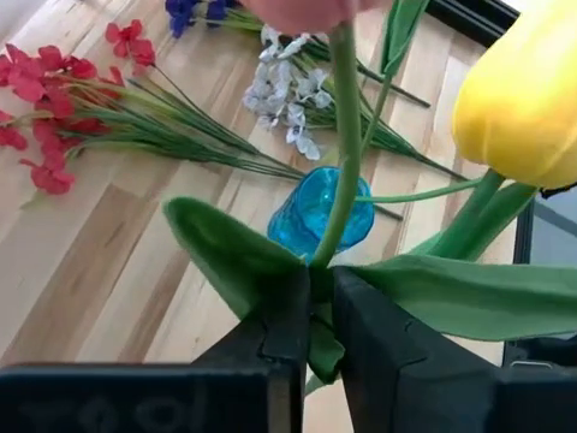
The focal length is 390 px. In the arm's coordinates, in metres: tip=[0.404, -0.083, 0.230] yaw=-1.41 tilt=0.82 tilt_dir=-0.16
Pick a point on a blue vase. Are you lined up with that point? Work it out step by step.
Blue vase: at (301, 218)
Where the gripper would land, going straight down: (212, 355)
Offset right in the picture: about 0.046 m
Offset up in the picture: about 0.089 m
Picture right, in the arm's axes = (cos(yaw), sin(yaw)) = (cos(-1.41), sin(-1.41)) = (0.160, -0.987)
Picture up, in the arm's axes = (-sin(yaw), cos(yaw)) = (0.987, 0.160)
Move = offset right * picture right + offset up * picture up = 0.046 * (0.160, -0.987) + 0.089 * (0.987, 0.160) = (0.095, -0.031) m
New position = tip + move = (0.404, -0.083) + (0.095, -0.031) = (0.499, -0.114) m
Length of the move = sqrt(0.095^2 + (-0.031)^2) = 0.100 m
Lined up (within 0.02 m)? 0.100 >= 0.02, so no
